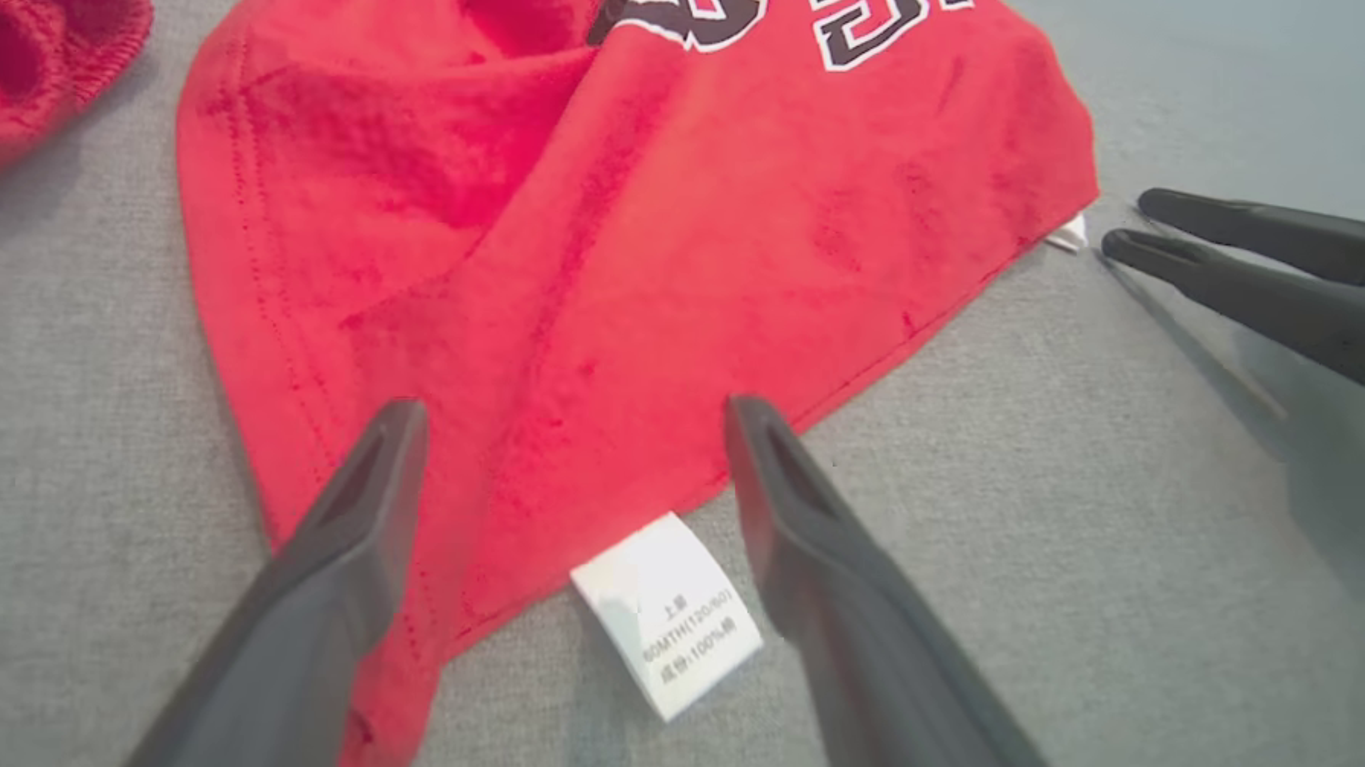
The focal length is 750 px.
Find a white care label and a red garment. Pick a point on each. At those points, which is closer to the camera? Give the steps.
White care label: at (659, 593), depth: about 14.3 cm
Red garment: at (565, 235), depth: about 18.3 cm
Compare the depths: 14.3 < 18.3
Answer: white care label
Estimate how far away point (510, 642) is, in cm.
13.9
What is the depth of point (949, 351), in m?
0.209
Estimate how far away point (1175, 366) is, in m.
0.232
